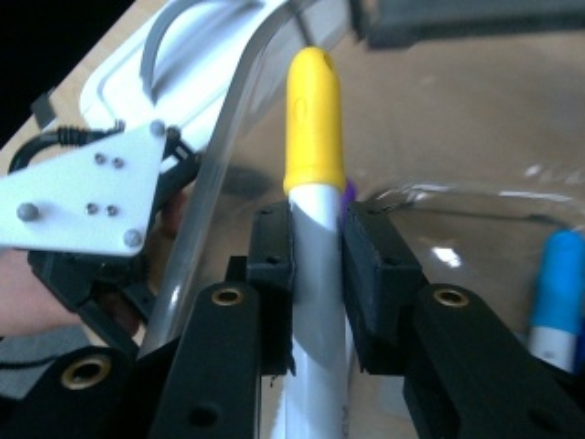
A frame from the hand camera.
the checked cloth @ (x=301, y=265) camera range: checked cloth not found
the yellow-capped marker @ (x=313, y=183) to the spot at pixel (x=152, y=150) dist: 9.3cm
